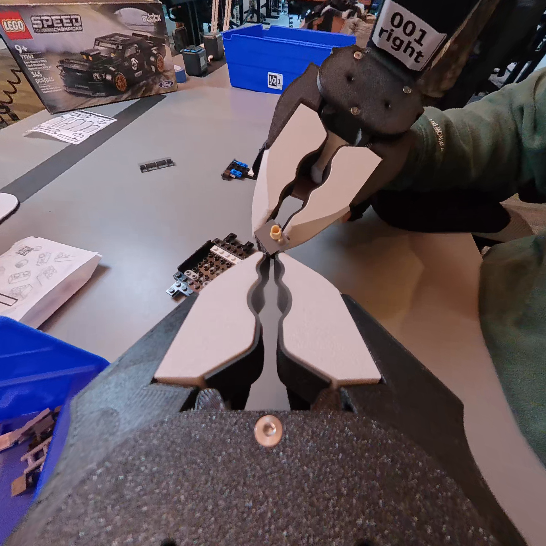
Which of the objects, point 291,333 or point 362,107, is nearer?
point 291,333

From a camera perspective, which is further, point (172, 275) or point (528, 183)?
point (528, 183)

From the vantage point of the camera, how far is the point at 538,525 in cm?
13.6

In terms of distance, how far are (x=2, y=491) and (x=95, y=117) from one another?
0.551 m

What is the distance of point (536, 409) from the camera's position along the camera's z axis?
0.161 m

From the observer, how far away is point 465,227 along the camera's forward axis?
285 mm

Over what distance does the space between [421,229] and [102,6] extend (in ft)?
2.061

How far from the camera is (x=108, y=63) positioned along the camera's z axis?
44.2 centimetres

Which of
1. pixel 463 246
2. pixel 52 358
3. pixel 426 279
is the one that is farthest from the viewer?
pixel 463 246

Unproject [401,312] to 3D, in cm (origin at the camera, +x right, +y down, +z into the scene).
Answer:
(12.2, 3.8, 21.8)

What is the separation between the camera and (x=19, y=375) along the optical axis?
12.3cm

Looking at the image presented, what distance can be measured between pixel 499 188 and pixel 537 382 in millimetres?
246

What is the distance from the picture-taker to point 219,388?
65mm

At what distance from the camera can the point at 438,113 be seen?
249mm

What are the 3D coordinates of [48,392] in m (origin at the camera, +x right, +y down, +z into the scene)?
(-0.138, 0.073, 0.141)

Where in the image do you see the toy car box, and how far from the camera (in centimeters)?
(88,53), 41.7 centimeters

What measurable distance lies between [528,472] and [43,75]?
2.583 feet

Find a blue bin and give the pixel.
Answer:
(44,369)

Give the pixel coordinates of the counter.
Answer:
(148, 221)

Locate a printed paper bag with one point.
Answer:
(38, 277)

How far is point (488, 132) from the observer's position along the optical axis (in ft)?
0.821

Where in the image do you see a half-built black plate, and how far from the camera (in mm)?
(212,266), 243 mm
